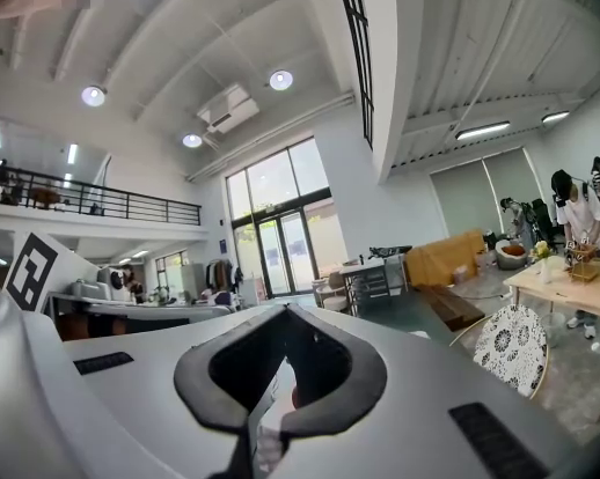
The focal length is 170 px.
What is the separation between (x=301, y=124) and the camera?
4140 mm

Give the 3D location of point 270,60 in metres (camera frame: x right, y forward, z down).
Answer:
(-0.566, 2.655, -3.890)

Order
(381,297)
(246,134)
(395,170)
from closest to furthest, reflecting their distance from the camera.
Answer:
(381,297) < (395,170) < (246,134)

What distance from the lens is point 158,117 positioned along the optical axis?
3257 millimetres

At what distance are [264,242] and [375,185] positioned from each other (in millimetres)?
3244

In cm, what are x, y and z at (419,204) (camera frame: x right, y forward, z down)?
(260.6, 338.7, -70.7)

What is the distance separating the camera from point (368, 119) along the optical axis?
2.787 meters

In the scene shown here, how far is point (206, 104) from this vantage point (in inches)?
123.29

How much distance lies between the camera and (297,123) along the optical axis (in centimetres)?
391.7

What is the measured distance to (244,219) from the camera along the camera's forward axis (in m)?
5.052

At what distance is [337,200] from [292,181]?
55.48 inches

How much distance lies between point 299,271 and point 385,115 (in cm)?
386.8

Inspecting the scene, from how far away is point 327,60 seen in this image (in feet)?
9.126

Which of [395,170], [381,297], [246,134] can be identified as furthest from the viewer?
[246,134]

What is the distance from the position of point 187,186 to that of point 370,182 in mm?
5605

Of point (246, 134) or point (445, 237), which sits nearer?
point (445, 237)

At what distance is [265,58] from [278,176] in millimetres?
2991

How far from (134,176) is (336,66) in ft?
18.989

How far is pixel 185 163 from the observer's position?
4.985 meters

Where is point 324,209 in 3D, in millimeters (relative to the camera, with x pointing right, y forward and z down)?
(630, 4329, -733)

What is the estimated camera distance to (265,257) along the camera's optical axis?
491.1 cm

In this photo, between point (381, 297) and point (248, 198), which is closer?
point (381, 297)

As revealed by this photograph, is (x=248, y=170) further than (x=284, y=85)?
Yes
